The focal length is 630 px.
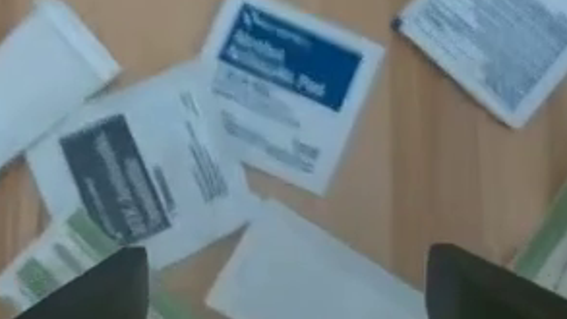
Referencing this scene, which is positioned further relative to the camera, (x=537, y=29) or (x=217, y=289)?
(x=537, y=29)

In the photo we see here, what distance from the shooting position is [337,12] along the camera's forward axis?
192mm

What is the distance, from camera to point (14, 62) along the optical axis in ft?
0.578

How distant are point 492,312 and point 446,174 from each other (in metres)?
0.106

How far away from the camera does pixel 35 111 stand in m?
0.174

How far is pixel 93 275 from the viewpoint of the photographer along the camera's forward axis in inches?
3.41

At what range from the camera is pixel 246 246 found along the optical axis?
6.99 inches

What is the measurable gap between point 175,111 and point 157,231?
35 millimetres

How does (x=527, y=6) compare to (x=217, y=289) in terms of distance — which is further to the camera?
(x=527, y=6)

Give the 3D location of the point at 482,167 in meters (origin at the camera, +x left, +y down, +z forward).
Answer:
(-0.058, 0.002, 0.190)

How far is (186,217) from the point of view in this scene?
176 mm

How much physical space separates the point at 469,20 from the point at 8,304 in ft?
0.520

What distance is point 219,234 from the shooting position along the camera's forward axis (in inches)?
6.98

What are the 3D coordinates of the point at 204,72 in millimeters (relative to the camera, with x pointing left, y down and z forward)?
(24, -26, 183)

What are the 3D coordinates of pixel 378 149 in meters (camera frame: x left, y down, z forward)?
(-0.027, -0.003, 0.187)

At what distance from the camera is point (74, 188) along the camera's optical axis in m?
0.174

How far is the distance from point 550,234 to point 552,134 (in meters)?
0.030

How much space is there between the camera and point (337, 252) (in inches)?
7.12

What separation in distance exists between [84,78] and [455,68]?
110 millimetres

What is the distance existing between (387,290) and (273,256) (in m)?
0.034
